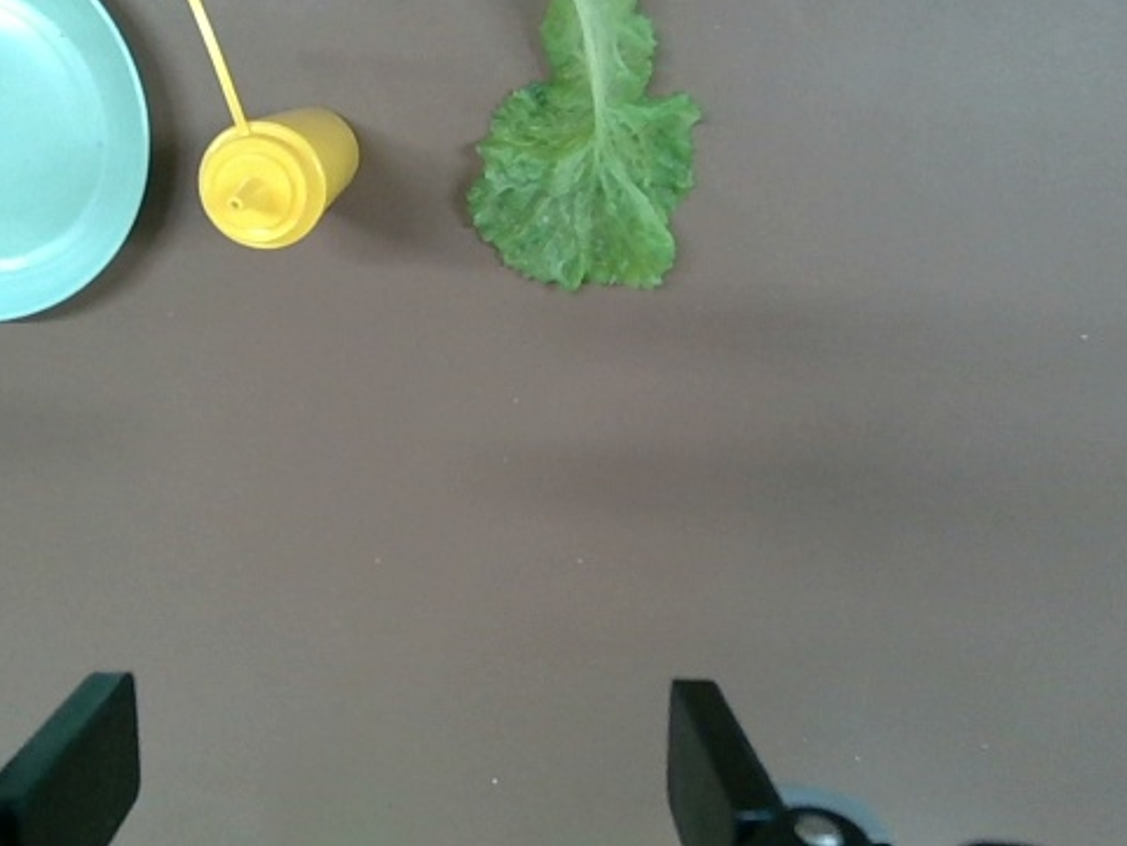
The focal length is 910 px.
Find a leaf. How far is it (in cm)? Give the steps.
Position in the image: (577, 190)
Opposite edges: (546, 281), (646, 20)
Span in the image = √((646 − 546)² + (281 − 20)²) = 280 px
True span ≈ 13.8 cm
Distance from the camera = focal length × true span / span in the image = 910 × 13.8 / 280 = 44.9 cm
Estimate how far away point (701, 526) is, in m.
0.538
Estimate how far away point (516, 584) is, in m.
0.548
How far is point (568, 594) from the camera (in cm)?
55.0
